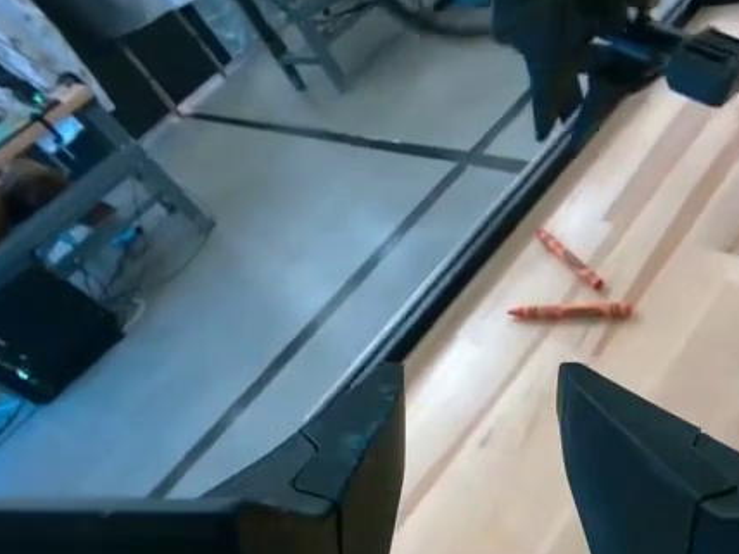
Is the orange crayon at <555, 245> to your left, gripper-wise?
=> no
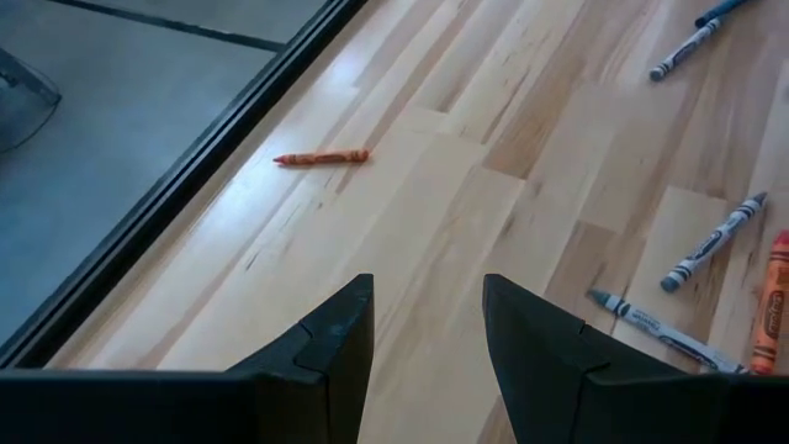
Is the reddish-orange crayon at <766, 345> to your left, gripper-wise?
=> no
